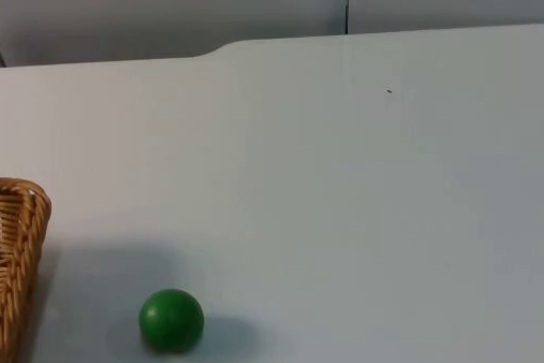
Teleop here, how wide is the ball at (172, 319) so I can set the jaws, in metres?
Around 0.044 metres.
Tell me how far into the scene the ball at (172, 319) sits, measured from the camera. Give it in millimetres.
Around 443 millimetres.
